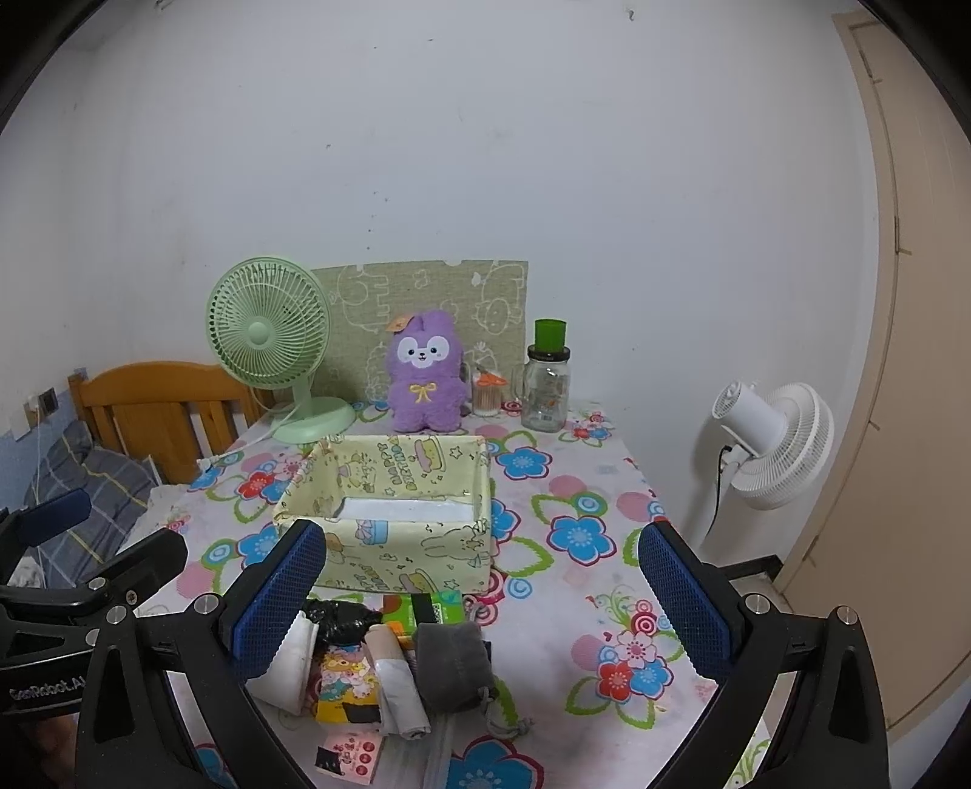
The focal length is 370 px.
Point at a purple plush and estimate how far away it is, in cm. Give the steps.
Position in the image: (426, 396)
Edges: (389, 373), (460, 370)
Size in the image = sqrt((460 - 389)^2 + (373 - 370)^2) = 71 px
True size: about 12.6 cm
Distance from the camera = focal length * true size / size in the image = 370 * 12.6 / 71 = 65.7 cm
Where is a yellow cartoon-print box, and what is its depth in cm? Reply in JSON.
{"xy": [372, 555], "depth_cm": 29.7}
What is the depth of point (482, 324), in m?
0.707
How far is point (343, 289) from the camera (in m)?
0.674
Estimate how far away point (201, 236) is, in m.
0.597
